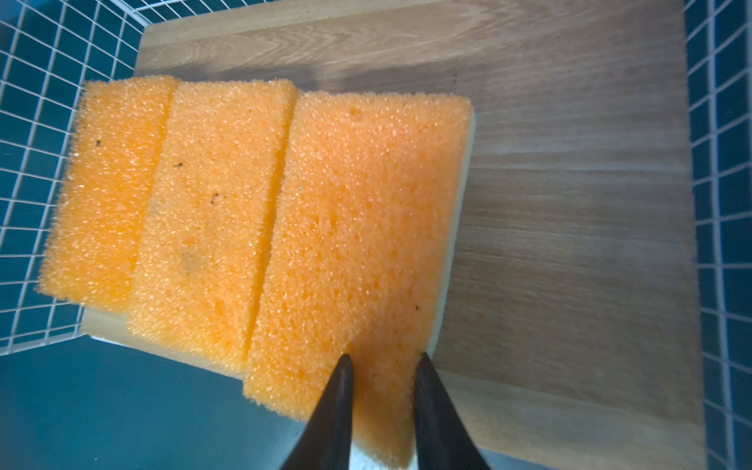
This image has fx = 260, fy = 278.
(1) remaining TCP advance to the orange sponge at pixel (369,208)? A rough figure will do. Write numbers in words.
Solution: One inch.
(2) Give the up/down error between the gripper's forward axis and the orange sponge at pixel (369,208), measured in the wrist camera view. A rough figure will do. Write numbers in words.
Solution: Two inches up.
